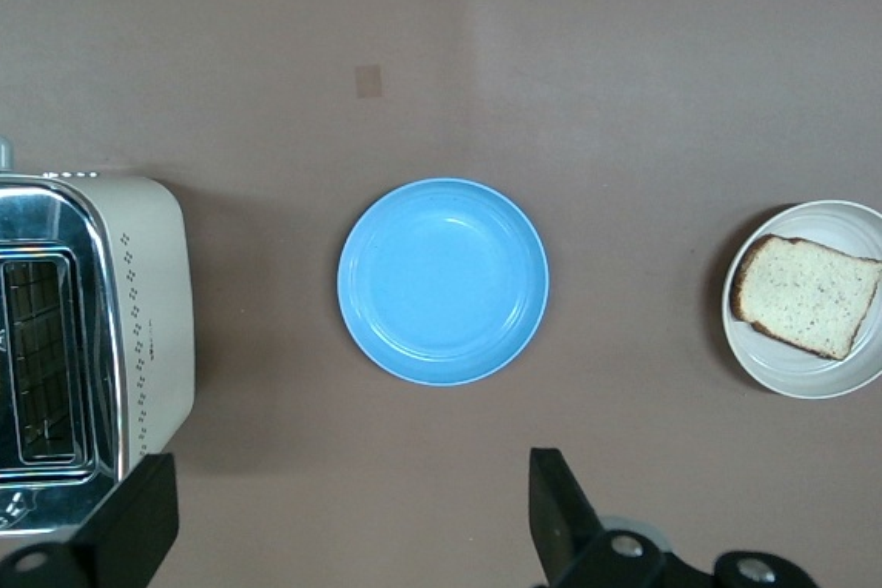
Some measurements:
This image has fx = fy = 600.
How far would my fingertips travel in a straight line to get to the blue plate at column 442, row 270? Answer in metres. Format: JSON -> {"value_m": 0.415}
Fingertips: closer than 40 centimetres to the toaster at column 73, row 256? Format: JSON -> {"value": true}
